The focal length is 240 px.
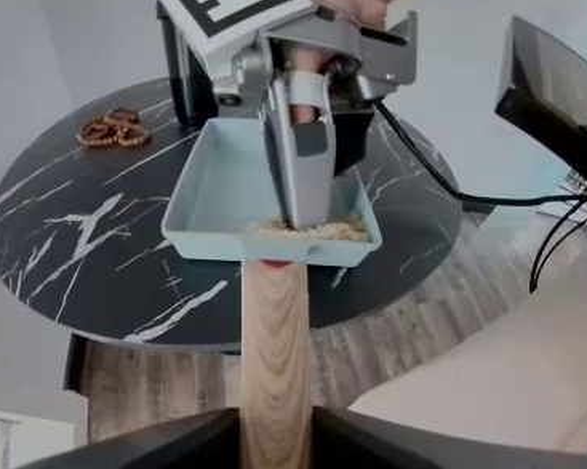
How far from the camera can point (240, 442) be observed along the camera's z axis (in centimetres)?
7.1

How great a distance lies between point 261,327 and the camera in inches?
4.14

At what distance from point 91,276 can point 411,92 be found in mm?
1227

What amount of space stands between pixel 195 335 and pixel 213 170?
19.3cm

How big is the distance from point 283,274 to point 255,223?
0.103 metres

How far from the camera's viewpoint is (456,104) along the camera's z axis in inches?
39.61

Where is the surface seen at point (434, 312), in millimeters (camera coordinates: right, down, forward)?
(666, 338, 1010)

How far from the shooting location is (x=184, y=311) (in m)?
0.152

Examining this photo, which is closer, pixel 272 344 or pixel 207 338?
pixel 272 344

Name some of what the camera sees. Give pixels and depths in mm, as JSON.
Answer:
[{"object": "round black marble table", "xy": [82, 226], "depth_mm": 194}, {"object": "wooden handle", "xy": [275, 412], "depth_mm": 80}, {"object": "light blue square pan", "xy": [226, 194], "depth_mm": 244}]

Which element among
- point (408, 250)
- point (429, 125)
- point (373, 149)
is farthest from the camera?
point (429, 125)

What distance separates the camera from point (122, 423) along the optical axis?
520 millimetres

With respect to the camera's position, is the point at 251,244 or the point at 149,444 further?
the point at 251,244

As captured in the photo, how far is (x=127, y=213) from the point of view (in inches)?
8.36

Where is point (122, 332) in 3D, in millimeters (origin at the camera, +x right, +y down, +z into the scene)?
(-118, 63, 133)

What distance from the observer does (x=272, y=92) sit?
0.135 m

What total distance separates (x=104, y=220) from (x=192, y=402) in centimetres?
72.1

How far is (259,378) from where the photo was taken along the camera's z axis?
0.089 metres
